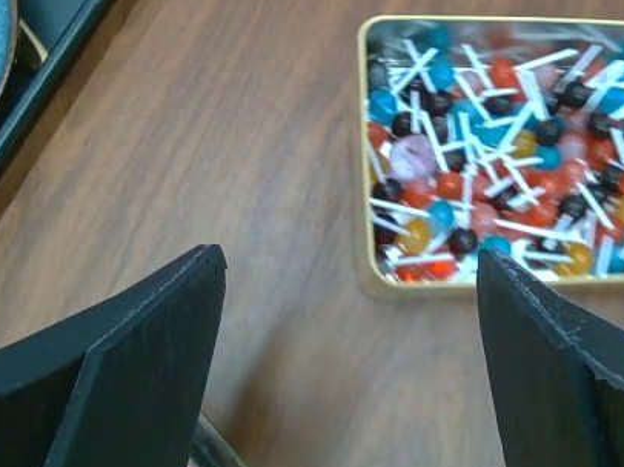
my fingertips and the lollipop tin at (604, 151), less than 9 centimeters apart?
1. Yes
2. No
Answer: 2.
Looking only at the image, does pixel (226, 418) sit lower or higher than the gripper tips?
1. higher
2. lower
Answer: 2.
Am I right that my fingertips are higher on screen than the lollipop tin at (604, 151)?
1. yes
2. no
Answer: 2.
